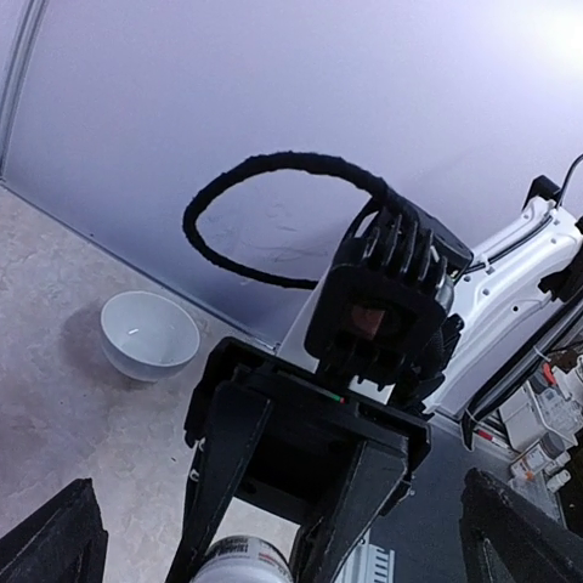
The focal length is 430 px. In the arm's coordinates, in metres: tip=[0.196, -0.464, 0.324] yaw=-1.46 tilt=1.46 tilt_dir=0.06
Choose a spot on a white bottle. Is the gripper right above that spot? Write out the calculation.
White bottle: at (238, 559)
Spot straight below the gripper: (233, 546)
Gap right in the picture ≈ 0.001 m
Gap up in the picture ≈ -0.004 m
Picture right, in the arm's axes = (cos(yaw), sin(yaw)) = (cos(-1.46), sin(-1.46)) = (0.111, -0.994)
Picture up, in the arm's axes = (-sin(yaw), cos(yaw)) = (0.994, 0.111)
Move = gap right × picture right + gap up × picture up = 0.001 × (0.111, -0.994) + (-0.004) × (0.994, 0.111) = (-0.004, -0.001) m
New position = tip + move = (0.196, -0.464) + (-0.004, -0.001) = (0.192, -0.465) m
Length of the move = √((-0.004)² + (-0.001)²) = 0.004 m
Lined up (within 0.02 m)? 0.004 < 0.02, so yes
